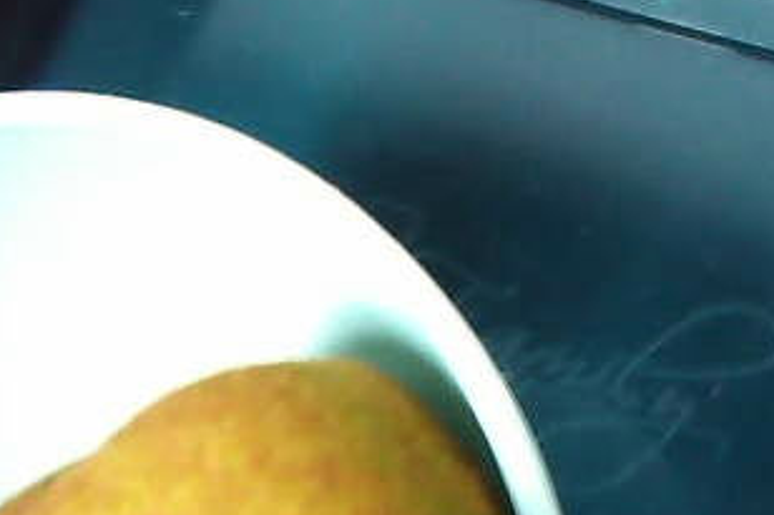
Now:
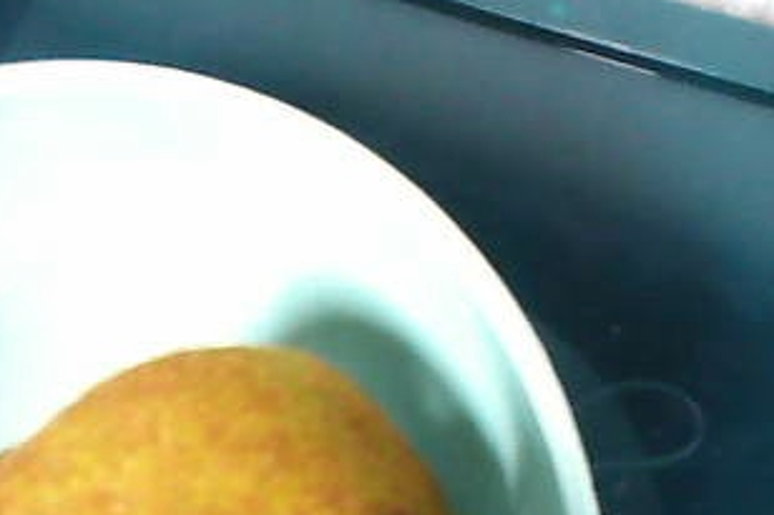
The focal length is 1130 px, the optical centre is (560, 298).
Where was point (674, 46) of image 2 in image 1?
[761, 31]
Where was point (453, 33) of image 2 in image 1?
[578, 24]
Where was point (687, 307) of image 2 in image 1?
[770, 243]
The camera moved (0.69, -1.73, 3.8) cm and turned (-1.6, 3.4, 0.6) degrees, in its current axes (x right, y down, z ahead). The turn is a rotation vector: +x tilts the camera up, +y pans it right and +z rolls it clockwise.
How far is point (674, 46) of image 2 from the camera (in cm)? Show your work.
Same point in image 1: (761, 31)
Lens distortion: small
Corrected for the turn = (761, 31) rotated by (1.6, -3.4, -0.6) degrees = (691, -2)
Shift in y = -2 - 46 = -48 px
Pixels from centre = -2 - 298 = -300 px
Depth = (focal length * move down - pixels from centre * move ahead) / shift = (1130 * (-1.73) - (-300) * 3.8) / (-48) = (-1954.9 - (-1140)) / (-48) = -814.9 / (-48) = 17.0 cm
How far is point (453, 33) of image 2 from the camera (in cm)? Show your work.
Same point in image 1: (578, 24)
Lens distortion: small
Corrected for the turn = (578, 24) rotated by (1.6, -3.4, -0.6) degrees = (508, -10)
Shift in x = 508 - 453 = 55 px
Pixels from centre = 508 - 560 = -52 px
Depth = (focal length * move right - pixels from centre * move ahead) / shift = (1130 * 0.69 - (-52) * 3.8) / 55 = (779.7 - (-197.6)) / 55 = 977.3 / 55 = 17.8 cm
